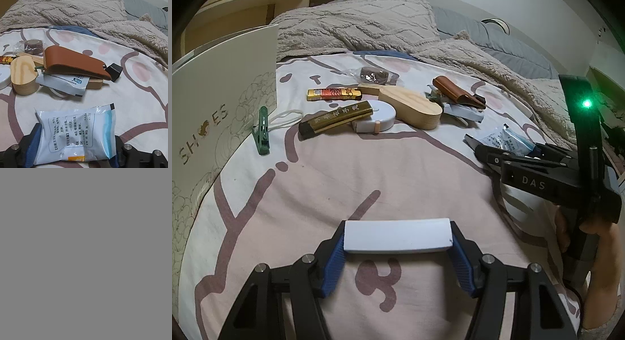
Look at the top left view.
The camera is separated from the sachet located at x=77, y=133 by 9.6 cm.
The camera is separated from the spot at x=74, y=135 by 9.6 cm.
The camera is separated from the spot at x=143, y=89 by 18.7 cm.
